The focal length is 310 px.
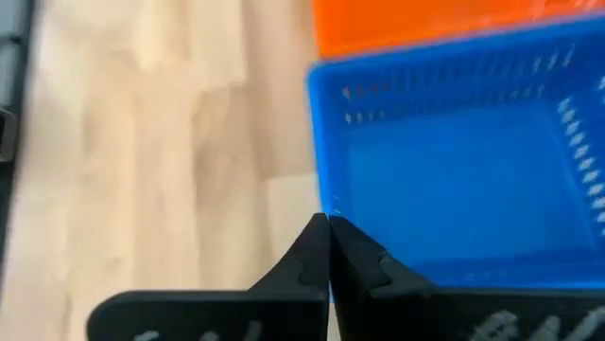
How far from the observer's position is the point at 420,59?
151 millimetres

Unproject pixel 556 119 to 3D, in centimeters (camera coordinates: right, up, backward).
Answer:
(15.2, 3.2, -18.3)

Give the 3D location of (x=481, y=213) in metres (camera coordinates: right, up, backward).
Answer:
(0.102, -0.023, -0.175)

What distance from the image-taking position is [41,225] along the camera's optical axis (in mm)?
223

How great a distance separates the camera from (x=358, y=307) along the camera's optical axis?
0.069 meters

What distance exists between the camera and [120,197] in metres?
0.219

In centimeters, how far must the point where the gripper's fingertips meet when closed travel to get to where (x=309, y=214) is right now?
8.6

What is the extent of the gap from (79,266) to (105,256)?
0.020 m

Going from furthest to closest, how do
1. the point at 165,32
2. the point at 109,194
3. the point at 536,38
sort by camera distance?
the point at 165,32 > the point at 109,194 > the point at 536,38

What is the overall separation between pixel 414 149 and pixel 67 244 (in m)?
0.246

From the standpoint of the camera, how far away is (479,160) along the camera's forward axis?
0.184 metres

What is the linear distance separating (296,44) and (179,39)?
3.92 inches

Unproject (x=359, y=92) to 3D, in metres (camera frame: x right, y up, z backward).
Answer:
(0.031, 0.044, -0.168)

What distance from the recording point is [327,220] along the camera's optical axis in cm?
10.0

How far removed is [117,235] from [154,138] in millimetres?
73

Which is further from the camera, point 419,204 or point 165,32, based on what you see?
point 165,32

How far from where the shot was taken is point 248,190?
0.672 ft

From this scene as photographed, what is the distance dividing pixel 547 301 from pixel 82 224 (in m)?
0.261

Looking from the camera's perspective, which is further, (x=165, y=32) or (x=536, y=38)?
(x=165, y=32)

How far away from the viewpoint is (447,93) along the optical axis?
0.585ft

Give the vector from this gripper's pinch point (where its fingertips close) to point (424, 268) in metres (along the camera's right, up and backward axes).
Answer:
(0.057, -0.034, -0.061)

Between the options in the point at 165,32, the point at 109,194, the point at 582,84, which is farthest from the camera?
the point at 165,32

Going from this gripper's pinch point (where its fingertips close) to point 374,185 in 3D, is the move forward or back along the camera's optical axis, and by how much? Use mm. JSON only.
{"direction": "forward", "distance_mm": 80}

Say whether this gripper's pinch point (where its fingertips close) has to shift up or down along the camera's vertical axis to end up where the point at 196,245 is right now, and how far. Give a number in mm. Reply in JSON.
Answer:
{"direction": "down", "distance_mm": 29}

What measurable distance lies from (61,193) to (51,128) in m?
0.059

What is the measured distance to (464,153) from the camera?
186 millimetres

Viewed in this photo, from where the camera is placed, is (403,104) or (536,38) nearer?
(536,38)
